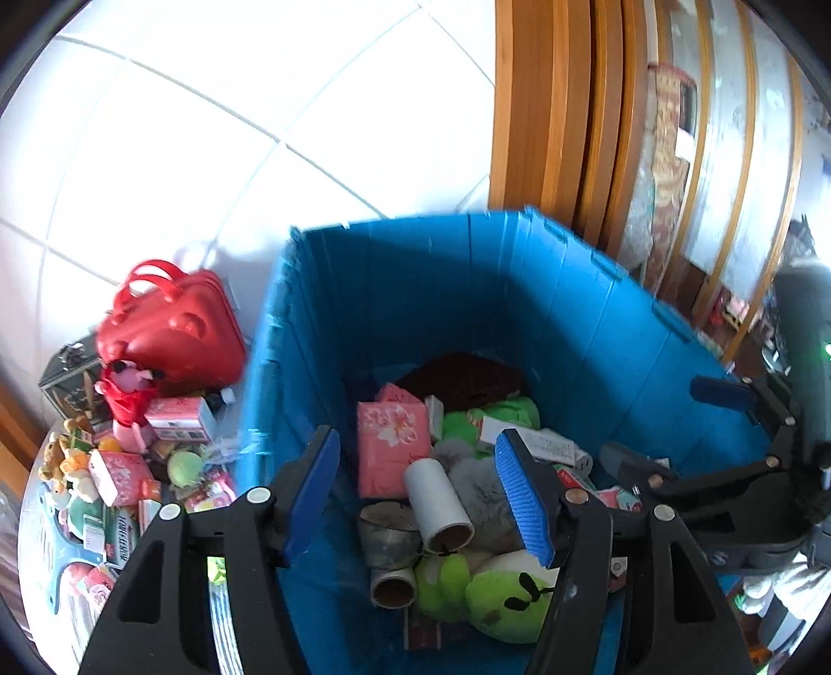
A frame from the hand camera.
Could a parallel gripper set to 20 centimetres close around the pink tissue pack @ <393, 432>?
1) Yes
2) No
1)
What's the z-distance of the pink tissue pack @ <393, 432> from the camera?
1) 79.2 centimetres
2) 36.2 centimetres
2)
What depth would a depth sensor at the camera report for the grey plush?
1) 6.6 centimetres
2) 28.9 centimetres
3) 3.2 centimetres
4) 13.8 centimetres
2)
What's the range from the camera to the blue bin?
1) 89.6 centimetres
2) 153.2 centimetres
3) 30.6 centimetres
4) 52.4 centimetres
4)
